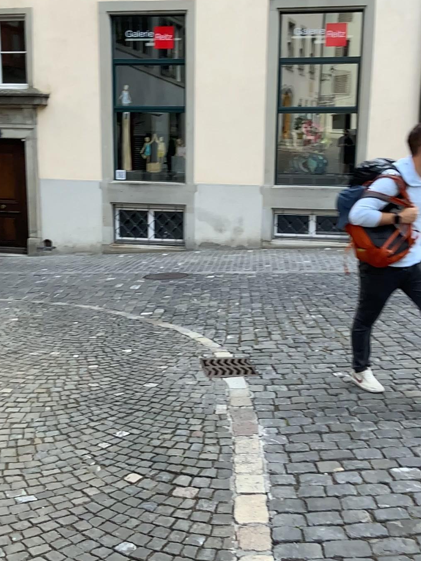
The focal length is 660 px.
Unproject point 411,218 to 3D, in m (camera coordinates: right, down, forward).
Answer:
(1.22, -0.38, 3.99)

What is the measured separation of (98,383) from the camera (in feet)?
15.0

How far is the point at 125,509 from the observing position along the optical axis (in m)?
2.86

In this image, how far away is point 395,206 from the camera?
389 centimetres

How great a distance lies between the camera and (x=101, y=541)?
2624mm

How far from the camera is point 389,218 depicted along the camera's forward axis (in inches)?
153

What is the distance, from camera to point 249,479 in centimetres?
315

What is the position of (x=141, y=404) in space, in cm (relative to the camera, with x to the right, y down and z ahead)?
(-43, 77, 417)

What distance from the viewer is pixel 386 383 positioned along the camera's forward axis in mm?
4398

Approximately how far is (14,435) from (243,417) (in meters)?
1.30

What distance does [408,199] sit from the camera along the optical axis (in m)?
3.93

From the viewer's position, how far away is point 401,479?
309 centimetres

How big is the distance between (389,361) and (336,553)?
2503 mm

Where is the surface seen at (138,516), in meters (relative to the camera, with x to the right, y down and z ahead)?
(-0.30, 0.99, 2.81)
